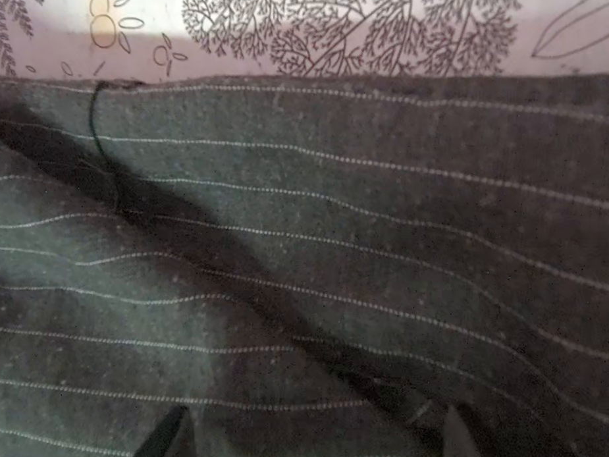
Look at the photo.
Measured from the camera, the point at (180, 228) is 13 centimeters away.
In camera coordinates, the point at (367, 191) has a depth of 9 centimeters.
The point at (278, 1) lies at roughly 11 centimeters from the camera.
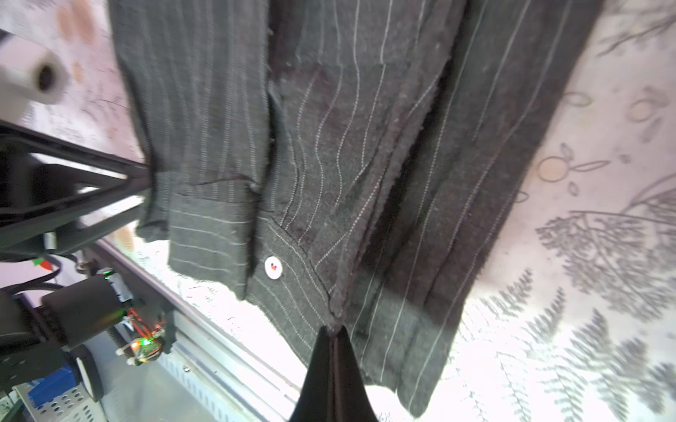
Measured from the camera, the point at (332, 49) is 10 centimeters away.
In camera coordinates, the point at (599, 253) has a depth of 9 centimeters.
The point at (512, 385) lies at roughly 11 centimeters from the camera.
